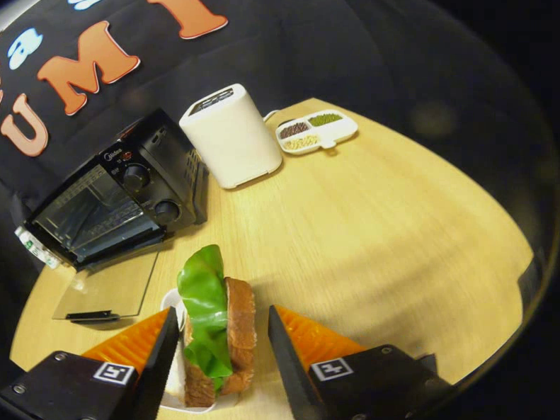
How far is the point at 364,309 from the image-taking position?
17.3cm

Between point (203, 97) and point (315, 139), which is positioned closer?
point (315, 139)

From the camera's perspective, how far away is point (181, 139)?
1.335 feet

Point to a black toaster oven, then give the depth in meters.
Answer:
(127,193), 0.260 meters

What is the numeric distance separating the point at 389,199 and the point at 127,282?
15.41 inches

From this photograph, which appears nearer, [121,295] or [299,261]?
[299,261]

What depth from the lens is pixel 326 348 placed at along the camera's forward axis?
93 millimetres

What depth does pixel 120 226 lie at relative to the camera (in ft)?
1.12

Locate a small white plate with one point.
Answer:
[171, 376]

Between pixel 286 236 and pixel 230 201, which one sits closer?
pixel 286 236

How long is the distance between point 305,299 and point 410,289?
0.326 ft

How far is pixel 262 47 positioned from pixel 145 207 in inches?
24.20

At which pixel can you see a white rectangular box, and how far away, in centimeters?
[232,136], 31.4 centimeters

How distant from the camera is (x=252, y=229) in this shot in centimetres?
29.2

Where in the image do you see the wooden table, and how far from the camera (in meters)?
[381,235], 0.220 meters

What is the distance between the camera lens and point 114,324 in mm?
220

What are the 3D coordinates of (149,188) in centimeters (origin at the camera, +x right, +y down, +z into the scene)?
(-16.8, -3.5, 26.5)

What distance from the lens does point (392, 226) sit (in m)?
0.22

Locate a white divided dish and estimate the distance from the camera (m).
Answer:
(318, 130), 0.398 m

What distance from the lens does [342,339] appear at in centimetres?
10.1

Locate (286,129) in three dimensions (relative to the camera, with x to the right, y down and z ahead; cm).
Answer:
(2.0, -18.4, 44.1)

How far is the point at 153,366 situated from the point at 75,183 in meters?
0.31
